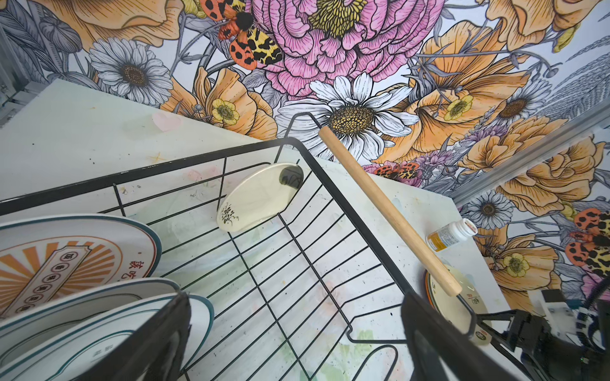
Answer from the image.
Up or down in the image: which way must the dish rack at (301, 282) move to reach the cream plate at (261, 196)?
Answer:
up
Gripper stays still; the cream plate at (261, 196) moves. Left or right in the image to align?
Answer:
right
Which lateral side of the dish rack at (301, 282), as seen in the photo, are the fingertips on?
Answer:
left
